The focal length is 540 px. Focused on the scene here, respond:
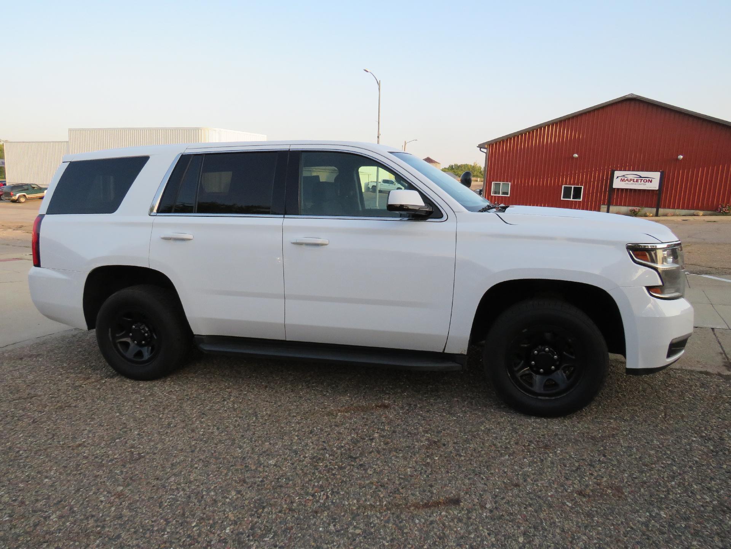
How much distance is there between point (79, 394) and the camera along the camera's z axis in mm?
4074

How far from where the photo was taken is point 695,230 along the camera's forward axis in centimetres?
1978

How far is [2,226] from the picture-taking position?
2117cm

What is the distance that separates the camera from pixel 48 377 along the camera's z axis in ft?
14.6

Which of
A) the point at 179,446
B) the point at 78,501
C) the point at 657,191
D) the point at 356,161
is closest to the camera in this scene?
the point at 78,501

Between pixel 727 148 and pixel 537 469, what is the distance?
3197 cm

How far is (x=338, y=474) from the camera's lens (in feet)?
9.59

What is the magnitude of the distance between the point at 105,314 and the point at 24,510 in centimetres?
185

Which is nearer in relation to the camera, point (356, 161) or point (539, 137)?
point (356, 161)

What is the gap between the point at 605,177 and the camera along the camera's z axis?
30.5 m

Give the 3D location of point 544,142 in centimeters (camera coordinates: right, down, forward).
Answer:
(1034, -761, 3112)

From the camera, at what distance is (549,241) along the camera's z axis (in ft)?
11.0

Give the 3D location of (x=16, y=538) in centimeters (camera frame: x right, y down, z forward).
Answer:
(-156, 117, 240)

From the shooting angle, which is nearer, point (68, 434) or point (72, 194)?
point (68, 434)

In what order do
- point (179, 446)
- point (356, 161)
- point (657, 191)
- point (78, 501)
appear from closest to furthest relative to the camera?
point (78, 501)
point (179, 446)
point (356, 161)
point (657, 191)

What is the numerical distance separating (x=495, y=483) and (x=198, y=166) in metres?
3.06

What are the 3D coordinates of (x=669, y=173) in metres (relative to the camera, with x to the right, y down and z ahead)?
(16.61, -5.50, 29.39)

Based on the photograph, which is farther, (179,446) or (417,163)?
(417,163)

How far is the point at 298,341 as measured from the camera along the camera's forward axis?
13.0 feet

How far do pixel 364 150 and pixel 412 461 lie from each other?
2128 millimetres

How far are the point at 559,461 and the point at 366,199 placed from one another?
6.71 ft

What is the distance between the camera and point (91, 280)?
14.1 feet

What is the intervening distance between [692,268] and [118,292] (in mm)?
10130
